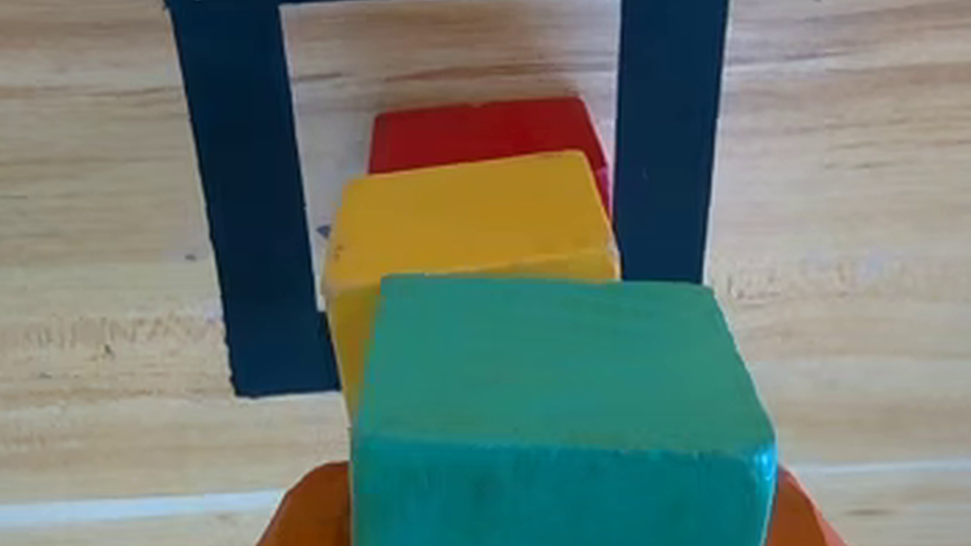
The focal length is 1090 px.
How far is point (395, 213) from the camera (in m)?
0.156
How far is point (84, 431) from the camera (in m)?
0.246
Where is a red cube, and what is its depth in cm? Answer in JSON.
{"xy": [486, 136], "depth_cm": 19.2}
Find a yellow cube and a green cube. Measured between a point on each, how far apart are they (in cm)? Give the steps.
Yellow cube: at (470, 241), depth ≈ 14.6 cm
Green cube: at (558, 514), depth ≈ 10.7 cm
Gap in the image plane ≈ 3.5 cm
Depth gap = 14.6 - 10.7 = 3.9 cm
Total distance = sqrt(gap in the image plane^2 + depth gap^2) = sqrt(3.5^2 + 3.9^2) = 5.2 cm
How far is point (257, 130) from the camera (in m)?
0.209
